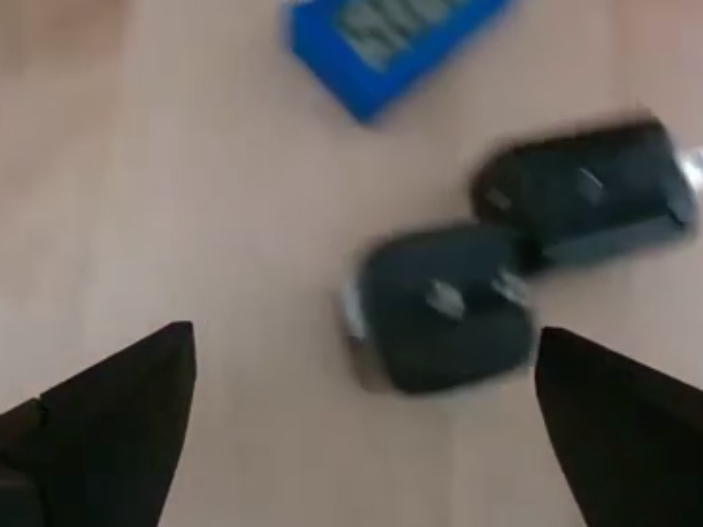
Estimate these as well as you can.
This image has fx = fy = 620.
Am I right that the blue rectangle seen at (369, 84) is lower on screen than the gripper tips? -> No.
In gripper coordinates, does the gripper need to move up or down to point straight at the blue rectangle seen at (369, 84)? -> Up.
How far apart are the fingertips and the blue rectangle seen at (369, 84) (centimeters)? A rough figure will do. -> About 8 centimeters.
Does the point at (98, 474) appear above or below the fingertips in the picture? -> Below.
